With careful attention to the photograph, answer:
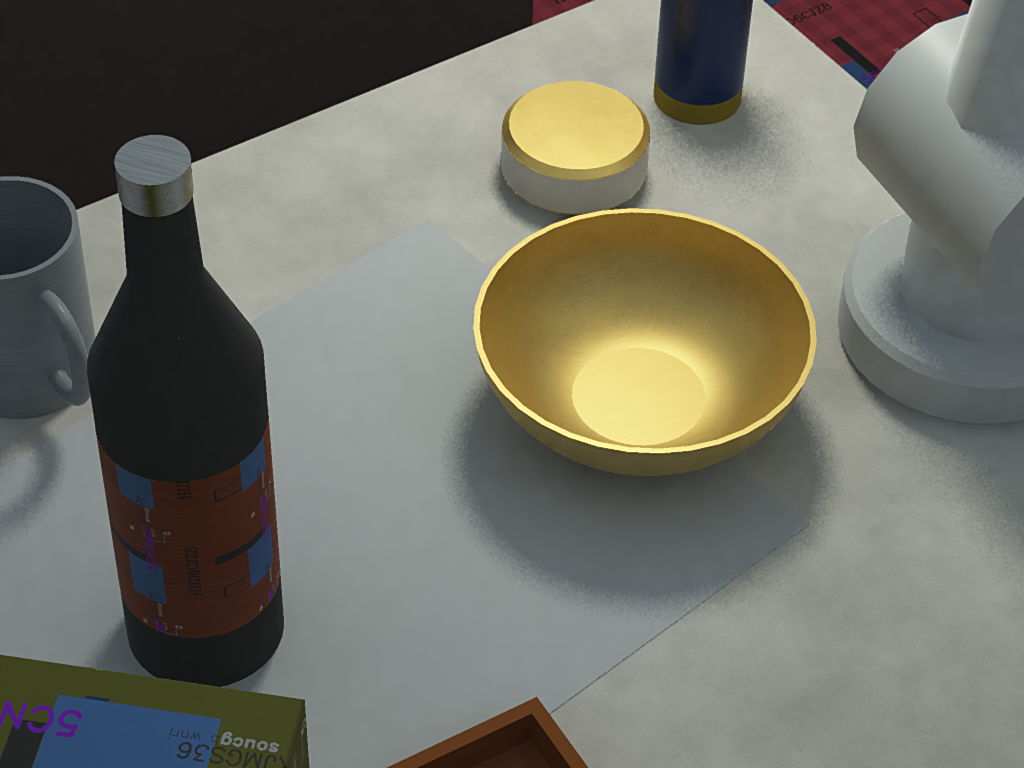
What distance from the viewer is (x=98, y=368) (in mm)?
1035

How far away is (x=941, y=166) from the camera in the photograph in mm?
1208

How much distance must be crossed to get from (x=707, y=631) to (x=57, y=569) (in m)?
0.32

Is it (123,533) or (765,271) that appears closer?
(123,533)

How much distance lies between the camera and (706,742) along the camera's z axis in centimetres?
114.7

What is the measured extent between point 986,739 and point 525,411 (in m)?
0.27

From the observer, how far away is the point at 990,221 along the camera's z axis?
3.878 feet

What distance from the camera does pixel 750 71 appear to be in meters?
1.49

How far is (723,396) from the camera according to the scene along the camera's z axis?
1.29m

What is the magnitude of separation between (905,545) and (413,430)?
0.855 ft

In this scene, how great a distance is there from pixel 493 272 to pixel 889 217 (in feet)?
0.85

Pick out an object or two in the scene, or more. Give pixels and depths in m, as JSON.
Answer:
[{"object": "bowl", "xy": [644, 340], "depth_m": 1.320}, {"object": "bottle", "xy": [184, 441], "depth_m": 1.034}]

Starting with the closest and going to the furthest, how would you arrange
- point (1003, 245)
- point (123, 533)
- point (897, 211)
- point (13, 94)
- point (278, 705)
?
1. point (278, 705)
2. point (123, 533)
3. point (1003, 245)
4. point (897, 211)
5. point (13, 94)

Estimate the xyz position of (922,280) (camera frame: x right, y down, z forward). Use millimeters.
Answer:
(215, -54, 1277)

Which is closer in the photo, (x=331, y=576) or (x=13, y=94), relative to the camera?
(x=331, y=576)

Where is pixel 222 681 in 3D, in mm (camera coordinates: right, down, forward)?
(-137, 141, 1160)

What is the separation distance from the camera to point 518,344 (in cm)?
129.4

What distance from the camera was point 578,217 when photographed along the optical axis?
4.294 feet
